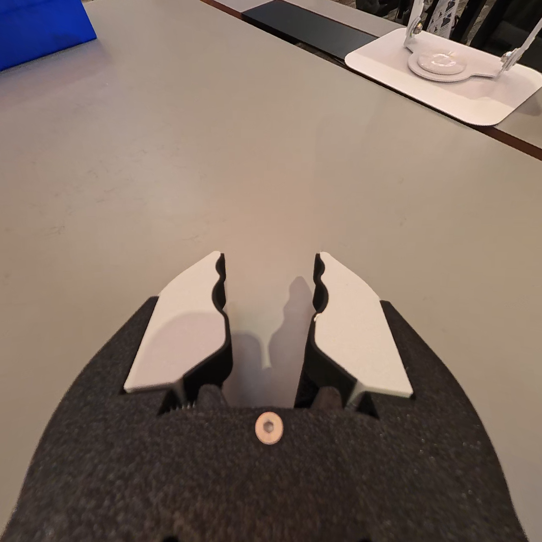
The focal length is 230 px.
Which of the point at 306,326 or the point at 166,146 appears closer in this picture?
the point at 306,326

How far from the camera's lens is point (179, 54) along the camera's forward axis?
0.363m

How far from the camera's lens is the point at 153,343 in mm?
72

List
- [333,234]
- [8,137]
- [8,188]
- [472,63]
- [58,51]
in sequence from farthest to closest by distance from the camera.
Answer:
[58,51], [472,63], [8,137], [8,188], [333,234]

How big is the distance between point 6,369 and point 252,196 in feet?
0.766

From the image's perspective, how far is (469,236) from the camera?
20.1cm

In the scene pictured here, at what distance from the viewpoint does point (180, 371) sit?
6.4 cm

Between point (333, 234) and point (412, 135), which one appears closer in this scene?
point (333, 234)

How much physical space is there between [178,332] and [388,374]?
6.5 cm

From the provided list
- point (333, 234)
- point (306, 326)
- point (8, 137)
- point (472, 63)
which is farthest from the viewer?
point (472, 63)

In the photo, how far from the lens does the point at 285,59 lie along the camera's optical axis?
13.63 inches

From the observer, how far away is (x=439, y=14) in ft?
3.653

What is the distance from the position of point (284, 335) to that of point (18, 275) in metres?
0.233

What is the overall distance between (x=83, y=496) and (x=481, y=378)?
8.24 inches

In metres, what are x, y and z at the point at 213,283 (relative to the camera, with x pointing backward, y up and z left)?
(-0.098, -0.006, 0.025)

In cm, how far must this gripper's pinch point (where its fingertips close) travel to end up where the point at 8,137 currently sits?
38.4

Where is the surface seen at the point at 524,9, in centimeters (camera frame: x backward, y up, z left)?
(-62.4, 71.8, -69.6)

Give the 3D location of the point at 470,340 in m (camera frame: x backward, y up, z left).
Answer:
(-0.163, -0.050, -0.143)

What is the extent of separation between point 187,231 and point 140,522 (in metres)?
0.199

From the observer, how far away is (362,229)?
0.682 ft

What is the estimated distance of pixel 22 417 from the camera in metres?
0.149

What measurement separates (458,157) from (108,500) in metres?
0.348

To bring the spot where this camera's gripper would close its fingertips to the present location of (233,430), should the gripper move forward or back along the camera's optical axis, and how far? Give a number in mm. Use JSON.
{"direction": "back", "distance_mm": 95}

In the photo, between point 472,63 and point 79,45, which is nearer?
point 472,63

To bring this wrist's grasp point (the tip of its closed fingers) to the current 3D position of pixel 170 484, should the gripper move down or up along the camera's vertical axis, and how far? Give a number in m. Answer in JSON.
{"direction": "down", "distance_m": 0.048}

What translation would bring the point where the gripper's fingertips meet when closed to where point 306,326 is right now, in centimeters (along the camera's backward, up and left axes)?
(-2.7, -5.1, -2.6)

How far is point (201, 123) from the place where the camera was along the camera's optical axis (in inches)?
11.13
